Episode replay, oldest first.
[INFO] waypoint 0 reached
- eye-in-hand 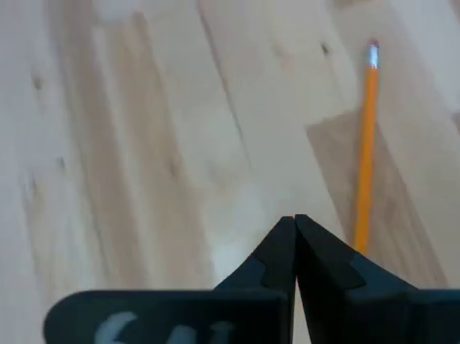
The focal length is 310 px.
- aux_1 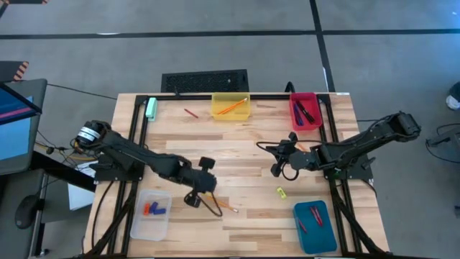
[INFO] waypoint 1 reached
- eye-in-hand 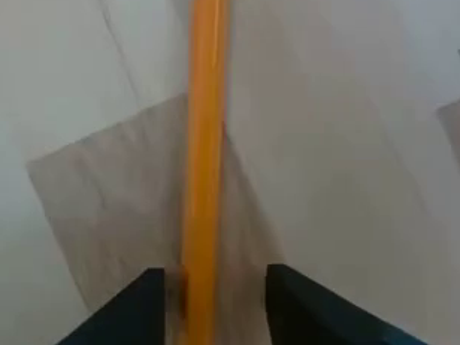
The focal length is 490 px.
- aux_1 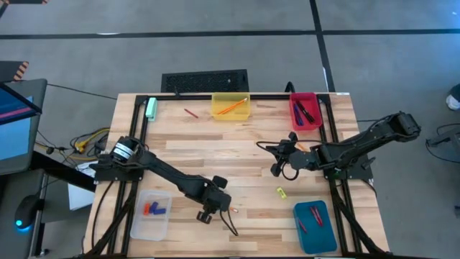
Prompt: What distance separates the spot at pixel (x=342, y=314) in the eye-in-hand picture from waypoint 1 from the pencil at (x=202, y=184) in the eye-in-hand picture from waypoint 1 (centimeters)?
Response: 4 centimeters

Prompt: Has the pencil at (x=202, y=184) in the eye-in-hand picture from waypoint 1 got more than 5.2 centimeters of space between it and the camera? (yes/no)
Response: yes

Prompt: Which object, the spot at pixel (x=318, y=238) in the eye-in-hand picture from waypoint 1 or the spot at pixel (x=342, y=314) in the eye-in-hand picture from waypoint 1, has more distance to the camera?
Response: the spot at pixel (x=318, y=238) in the eye-in-hand picture from waypoint 1

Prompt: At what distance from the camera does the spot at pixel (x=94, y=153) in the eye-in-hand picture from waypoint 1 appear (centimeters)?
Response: 10 centimeters

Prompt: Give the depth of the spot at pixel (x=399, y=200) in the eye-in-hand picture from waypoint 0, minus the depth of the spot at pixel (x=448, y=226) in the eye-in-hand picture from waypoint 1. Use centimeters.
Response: 7 centimeters

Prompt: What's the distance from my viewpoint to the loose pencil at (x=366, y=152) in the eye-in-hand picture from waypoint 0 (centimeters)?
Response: 19 centimeters

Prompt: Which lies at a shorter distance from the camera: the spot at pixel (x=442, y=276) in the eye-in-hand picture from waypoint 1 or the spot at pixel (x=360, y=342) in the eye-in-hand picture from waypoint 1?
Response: the spot at pixel (x=360, y=342) in the eye-in-hand picture from waypoint 1

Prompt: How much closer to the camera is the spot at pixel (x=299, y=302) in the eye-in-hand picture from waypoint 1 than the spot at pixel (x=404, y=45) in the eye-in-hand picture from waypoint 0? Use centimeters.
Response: 11 centimeters

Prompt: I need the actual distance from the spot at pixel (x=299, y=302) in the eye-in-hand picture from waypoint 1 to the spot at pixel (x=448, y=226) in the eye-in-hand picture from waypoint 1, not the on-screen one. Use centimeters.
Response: 4 centimeters

